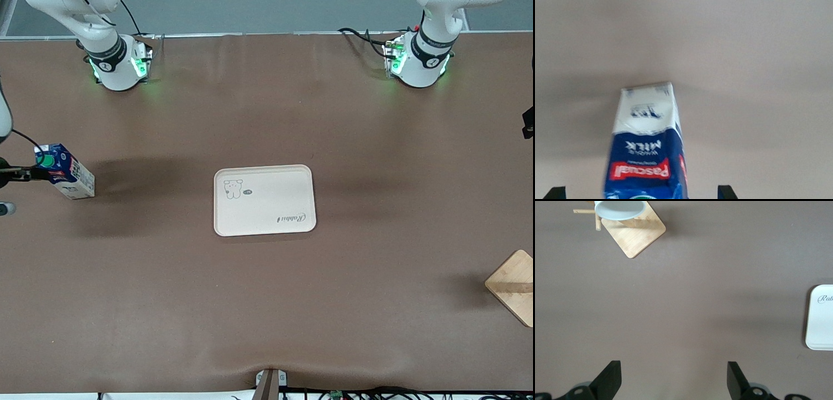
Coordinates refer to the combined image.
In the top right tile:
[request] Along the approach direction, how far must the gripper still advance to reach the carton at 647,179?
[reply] 2.4 inches.
